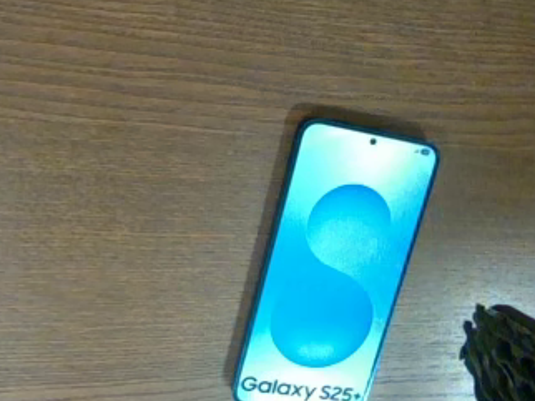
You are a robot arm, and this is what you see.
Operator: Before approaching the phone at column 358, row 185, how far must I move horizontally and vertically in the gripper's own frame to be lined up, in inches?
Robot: 2.5 inches right, then 2.6 inches down
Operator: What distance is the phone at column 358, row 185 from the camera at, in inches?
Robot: about 10.6 inches
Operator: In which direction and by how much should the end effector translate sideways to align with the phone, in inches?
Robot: 2.5 inches right
